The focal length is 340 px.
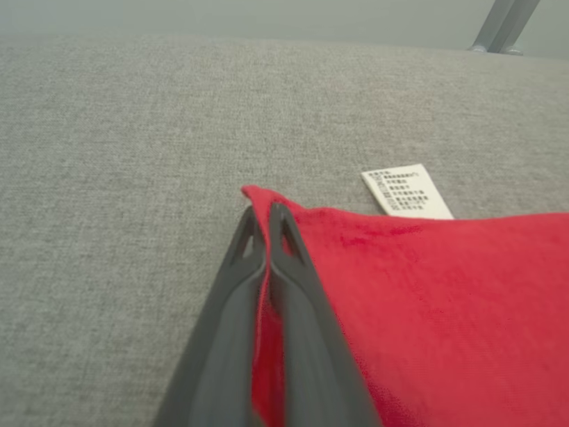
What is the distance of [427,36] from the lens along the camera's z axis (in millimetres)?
508

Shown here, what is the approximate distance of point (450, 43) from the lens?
51.9 cm

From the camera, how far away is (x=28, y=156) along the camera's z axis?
0.13 meters

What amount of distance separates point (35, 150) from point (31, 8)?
1.575 ft

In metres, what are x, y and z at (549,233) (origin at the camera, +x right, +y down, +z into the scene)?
(0.093, 0.007, 0.125)

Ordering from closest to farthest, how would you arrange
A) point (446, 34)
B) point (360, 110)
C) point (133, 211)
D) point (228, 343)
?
point (228, 343), point (133, 211), point (360, 110), point (446, 34)

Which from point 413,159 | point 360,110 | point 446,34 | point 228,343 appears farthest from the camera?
point 446,34

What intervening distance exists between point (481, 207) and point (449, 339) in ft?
0.19

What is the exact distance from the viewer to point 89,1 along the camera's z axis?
0.43 meters

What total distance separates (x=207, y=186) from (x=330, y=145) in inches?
2.22

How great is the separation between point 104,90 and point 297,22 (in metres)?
0.40

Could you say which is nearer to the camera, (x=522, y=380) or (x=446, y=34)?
(x=522, y=380)

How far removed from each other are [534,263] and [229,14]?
0.49 m

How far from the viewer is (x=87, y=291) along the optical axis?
0.10 metres

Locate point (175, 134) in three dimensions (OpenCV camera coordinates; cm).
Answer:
(-4.7, -3.4, 14.2)

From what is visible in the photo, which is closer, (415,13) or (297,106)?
(297,106)

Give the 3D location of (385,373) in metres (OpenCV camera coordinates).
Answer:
(0.026, 0.041, 0.091)

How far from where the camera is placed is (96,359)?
0.283 ft

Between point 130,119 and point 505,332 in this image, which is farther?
point 130,119

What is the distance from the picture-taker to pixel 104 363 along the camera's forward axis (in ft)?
0.28

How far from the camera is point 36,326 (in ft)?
0.29

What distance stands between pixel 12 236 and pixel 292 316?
10.0 cm

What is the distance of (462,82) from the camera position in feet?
0.64
